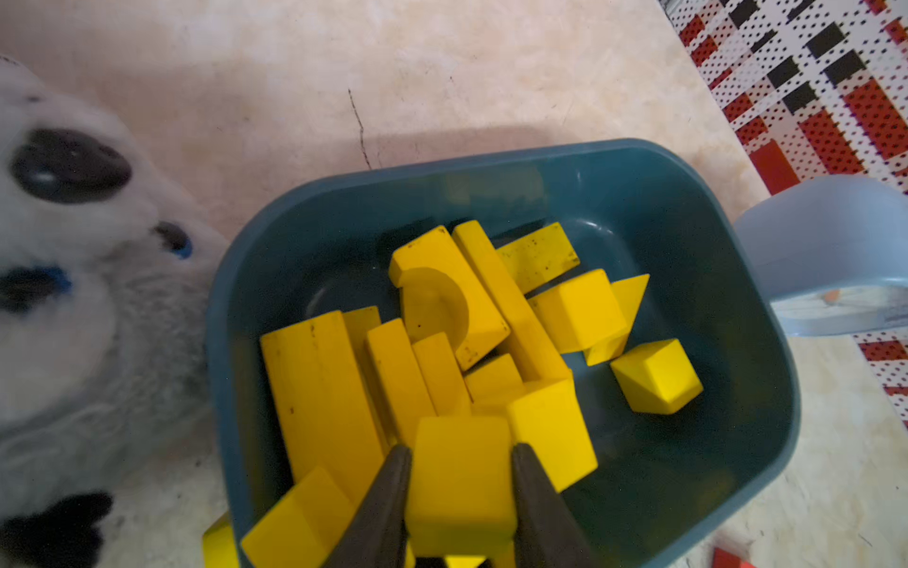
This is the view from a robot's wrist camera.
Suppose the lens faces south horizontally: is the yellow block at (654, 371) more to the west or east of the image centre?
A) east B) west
B)

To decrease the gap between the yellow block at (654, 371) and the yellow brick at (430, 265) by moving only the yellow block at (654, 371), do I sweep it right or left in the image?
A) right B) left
B)

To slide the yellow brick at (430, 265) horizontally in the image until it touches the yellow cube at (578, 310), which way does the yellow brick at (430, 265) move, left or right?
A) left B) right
B)

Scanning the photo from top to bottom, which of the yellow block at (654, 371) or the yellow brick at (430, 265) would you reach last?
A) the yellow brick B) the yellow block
B)

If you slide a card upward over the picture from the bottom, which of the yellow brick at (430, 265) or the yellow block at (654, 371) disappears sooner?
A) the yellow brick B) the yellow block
B)

